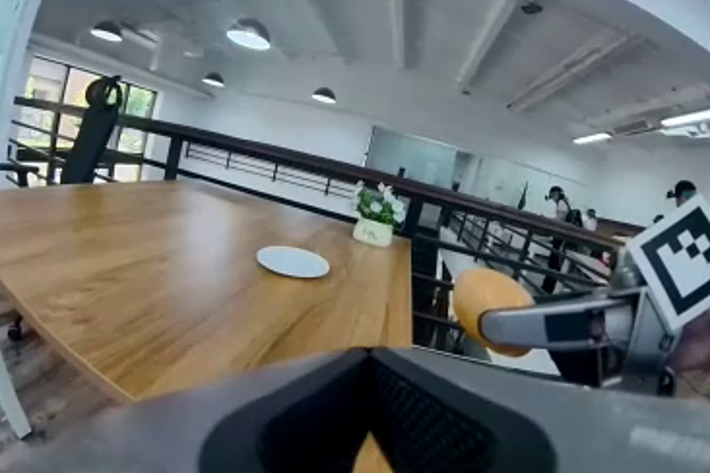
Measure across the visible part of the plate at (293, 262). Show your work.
Physical span ≈ 15.1 cm
Opposite edges: (258, 262), (328, 262)
Span in pixels = 328 − 258 = 70 px
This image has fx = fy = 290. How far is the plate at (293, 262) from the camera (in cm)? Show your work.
Distance = focal length × physical span ÷ span in pixels = 290 × 15.1 ÷ 70 = 62.6 cm
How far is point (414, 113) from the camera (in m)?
5.223
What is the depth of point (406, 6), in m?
3.651
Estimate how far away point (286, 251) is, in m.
0.650
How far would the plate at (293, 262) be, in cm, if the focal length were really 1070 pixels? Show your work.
Distance = focal length × physical span ÷ span in pixels = 1070 × 15.1 ÷ 70 = 230.8 cm
